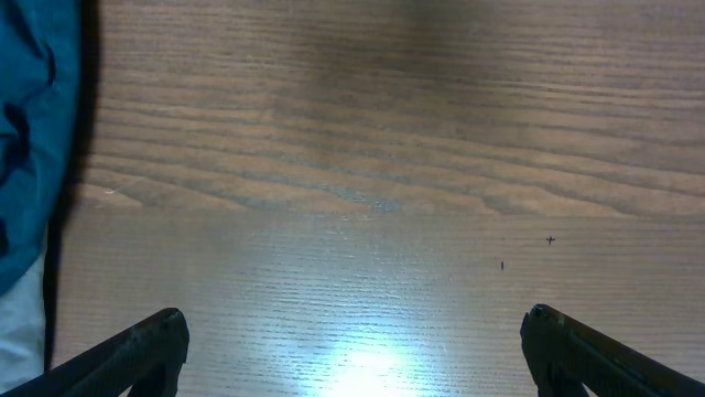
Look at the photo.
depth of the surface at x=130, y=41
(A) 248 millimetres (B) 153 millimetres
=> (A) 248 millimetres
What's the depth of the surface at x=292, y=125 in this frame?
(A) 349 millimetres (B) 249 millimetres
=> (B) 249 millimetres
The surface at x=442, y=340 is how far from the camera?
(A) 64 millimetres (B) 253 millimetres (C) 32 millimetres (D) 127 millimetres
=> (B) 253 millimetres
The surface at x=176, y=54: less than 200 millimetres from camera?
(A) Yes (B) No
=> (B) No
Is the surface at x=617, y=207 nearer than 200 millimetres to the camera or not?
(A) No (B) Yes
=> (A) No
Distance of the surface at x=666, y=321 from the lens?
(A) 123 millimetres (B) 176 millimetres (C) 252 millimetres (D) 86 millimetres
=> (C) 252 millimetres
